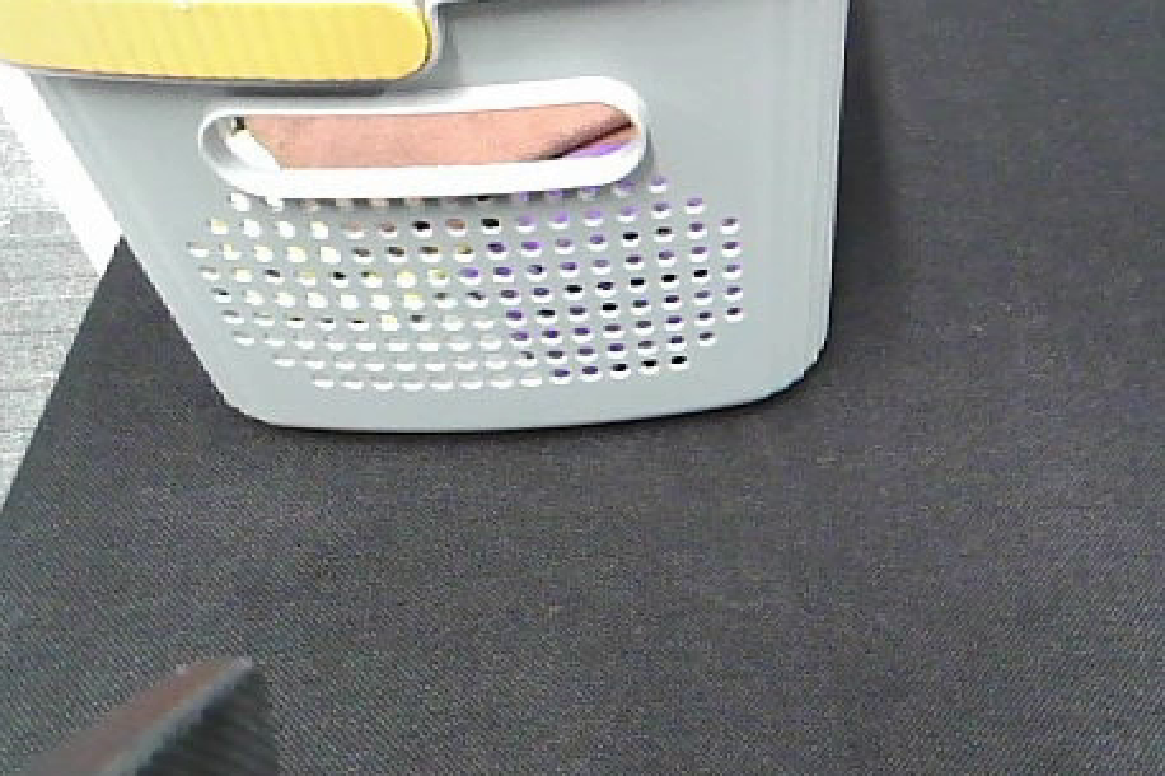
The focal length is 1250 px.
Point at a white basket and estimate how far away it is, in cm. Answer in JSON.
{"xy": [642, 281], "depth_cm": 38.9}
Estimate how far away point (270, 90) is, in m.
0.320
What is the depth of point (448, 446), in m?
0.448
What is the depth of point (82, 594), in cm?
41.5
